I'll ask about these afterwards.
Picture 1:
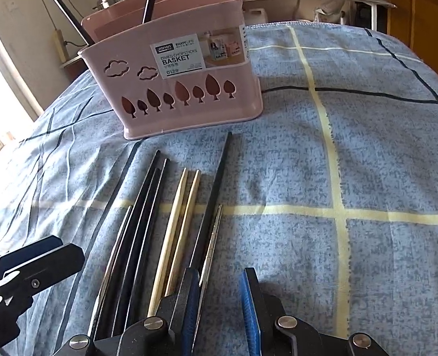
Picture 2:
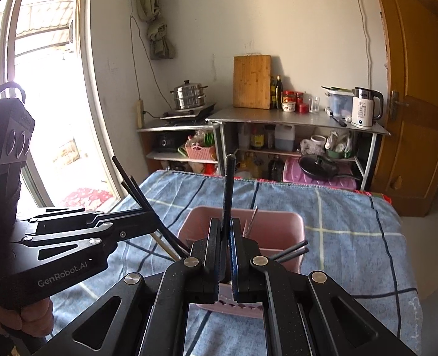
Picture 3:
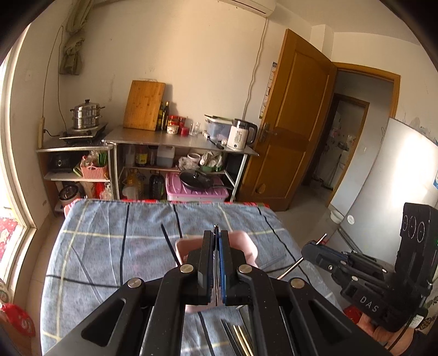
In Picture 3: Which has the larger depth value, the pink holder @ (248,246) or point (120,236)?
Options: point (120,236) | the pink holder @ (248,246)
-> point (120,236)
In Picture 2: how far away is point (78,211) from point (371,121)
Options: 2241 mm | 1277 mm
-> 1277 mm
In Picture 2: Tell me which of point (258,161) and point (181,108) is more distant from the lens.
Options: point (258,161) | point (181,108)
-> point (258,161)
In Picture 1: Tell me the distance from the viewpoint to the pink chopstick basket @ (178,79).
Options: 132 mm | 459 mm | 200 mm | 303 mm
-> 200 mm
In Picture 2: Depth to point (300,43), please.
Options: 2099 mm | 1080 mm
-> 1080 mm
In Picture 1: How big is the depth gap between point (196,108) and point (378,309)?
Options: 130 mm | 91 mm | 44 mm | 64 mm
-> 130 mm
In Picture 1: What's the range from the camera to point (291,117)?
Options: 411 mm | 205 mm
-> 205 mm
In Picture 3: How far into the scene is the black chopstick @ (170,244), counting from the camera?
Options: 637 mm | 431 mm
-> 431 mm
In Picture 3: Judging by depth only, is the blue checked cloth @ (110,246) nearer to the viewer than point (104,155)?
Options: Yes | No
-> Yes
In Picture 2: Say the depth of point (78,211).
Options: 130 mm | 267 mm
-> 130 mm
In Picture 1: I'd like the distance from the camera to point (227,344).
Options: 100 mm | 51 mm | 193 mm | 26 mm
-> 100 mm
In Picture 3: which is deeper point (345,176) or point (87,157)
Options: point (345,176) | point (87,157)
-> point (345,176)
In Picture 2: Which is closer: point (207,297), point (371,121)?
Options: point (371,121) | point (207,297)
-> point (207,297)
